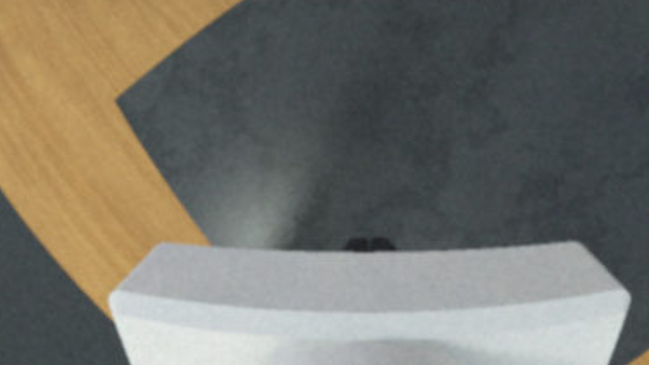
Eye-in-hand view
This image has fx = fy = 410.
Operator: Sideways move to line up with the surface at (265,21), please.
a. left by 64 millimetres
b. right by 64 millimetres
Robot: a
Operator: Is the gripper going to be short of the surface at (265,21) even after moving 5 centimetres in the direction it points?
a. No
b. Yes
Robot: b
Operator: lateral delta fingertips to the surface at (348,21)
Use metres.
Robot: Left by 0.012 metres
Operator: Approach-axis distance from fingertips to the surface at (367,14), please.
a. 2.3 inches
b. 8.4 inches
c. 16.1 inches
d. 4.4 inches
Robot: d
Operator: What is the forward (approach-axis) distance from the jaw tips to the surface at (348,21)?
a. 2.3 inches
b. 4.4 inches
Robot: b
